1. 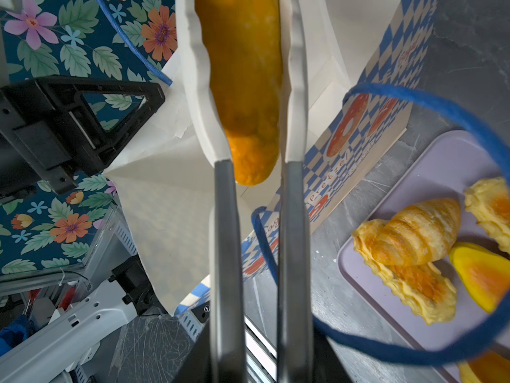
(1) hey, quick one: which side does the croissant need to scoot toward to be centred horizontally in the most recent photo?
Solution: Left
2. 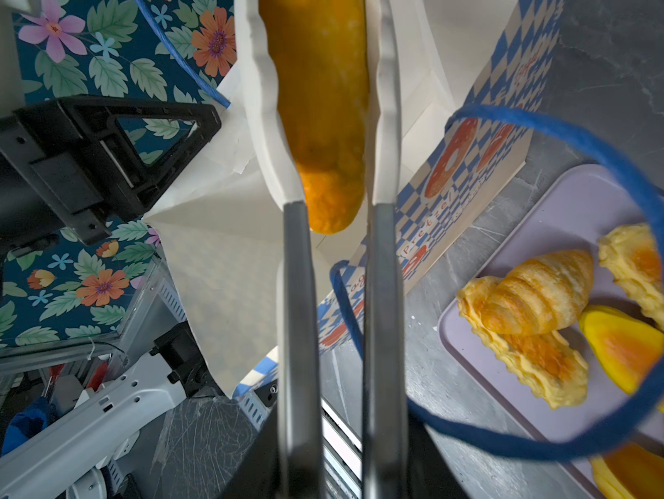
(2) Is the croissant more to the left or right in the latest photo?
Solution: Right
